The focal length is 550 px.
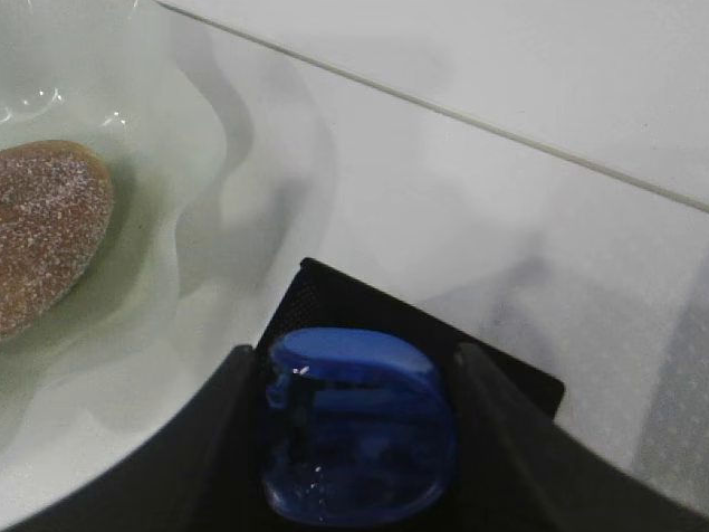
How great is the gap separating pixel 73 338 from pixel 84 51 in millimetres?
137

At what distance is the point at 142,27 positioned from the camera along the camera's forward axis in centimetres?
24.1

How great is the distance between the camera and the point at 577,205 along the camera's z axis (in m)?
0.26

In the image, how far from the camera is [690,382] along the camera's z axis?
23.0cm

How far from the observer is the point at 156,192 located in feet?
0.88

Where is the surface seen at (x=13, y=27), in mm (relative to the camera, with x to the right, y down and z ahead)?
(-166, -116, 265)

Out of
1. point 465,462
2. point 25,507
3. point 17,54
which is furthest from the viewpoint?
point 17,54

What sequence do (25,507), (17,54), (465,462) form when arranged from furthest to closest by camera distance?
(17,54) > (25,507) > (465,462)

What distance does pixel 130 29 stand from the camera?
0.804ft

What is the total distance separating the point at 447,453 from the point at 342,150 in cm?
19.1

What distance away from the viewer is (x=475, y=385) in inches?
3.83

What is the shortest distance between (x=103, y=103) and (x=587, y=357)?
0.26 meters

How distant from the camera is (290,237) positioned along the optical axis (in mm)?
262

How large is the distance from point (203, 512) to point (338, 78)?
0.25 m

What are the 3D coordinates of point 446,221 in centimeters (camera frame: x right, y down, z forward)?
(4.3, -2.1, 25.8)

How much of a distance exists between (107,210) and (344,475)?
0.592 feet

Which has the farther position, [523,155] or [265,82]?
[265,82]

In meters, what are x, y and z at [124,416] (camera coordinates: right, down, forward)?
(-0.100, 0.065, 0.244)

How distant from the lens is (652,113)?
0.873 feet

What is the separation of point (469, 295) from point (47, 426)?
0.638ft

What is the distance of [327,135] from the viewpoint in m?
0.28
